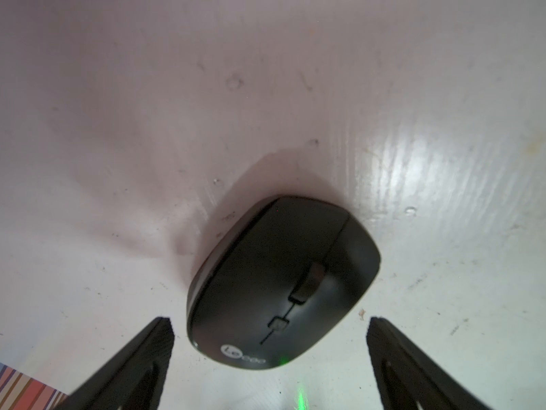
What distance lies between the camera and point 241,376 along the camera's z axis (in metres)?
0.200

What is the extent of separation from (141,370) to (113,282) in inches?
2.64

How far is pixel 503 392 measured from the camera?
187 millimetres

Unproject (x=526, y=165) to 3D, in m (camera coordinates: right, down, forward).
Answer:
(0.081, -0.012, 0.075)

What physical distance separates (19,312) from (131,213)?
14.3 cm

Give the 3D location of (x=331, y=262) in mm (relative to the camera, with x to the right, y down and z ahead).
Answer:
(19, 18, 77)

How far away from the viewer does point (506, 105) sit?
2.55 inches

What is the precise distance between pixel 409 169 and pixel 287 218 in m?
0.044

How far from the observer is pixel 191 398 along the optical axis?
0.248m

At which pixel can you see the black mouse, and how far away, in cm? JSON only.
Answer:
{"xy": [283, 284], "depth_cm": 7.8}

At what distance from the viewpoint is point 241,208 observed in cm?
9.1

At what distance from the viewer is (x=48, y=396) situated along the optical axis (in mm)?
273

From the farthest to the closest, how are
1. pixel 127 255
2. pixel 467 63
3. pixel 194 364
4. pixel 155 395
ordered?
pixel 194 364 → pixel 127 255 → pixel 155 395 → pixel 467 63

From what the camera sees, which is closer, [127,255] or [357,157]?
[357,157]

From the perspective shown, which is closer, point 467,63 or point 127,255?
point 467,63

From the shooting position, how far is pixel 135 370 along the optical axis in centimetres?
7.4

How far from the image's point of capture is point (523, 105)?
2.54 inches

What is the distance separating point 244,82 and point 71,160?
0.070m
